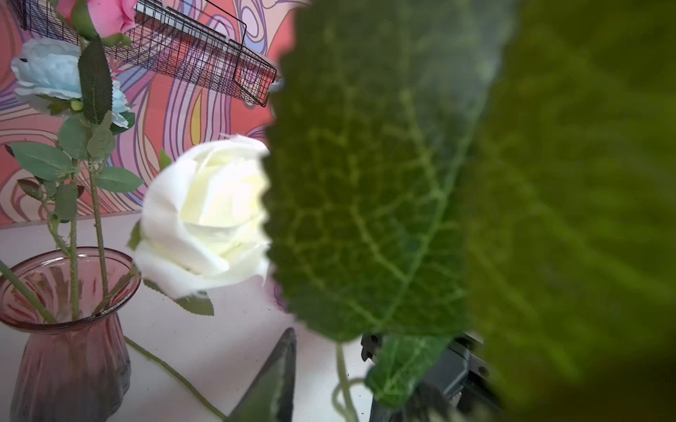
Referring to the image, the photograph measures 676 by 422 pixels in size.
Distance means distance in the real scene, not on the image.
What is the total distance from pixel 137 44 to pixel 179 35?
0.086 metres

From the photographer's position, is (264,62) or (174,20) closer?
(174,20)

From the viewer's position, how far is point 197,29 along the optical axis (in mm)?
522

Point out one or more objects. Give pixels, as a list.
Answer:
- leaves [365,183]

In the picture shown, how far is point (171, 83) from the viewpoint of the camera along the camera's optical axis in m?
0.577

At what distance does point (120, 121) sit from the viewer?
0.843 feet

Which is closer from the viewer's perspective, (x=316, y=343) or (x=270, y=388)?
(x=270, y=388)

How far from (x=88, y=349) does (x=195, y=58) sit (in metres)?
0.599

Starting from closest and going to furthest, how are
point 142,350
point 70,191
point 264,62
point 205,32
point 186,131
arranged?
point 70,191
point 142,350
point 205,32
point 186,131
point 264,62

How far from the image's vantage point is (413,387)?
0.064m

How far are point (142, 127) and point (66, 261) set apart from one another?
445mm

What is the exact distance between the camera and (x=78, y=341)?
23.7 centimetres

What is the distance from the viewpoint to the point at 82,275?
0.860ft

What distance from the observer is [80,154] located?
0.233 metres

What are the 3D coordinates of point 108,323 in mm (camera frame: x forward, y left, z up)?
(260, 255, -120)

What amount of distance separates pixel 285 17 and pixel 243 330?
2.604ft

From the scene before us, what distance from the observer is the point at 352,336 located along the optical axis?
0.220ft

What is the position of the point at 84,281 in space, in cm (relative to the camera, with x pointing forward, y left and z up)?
(26.3, 28.5, -7.8)
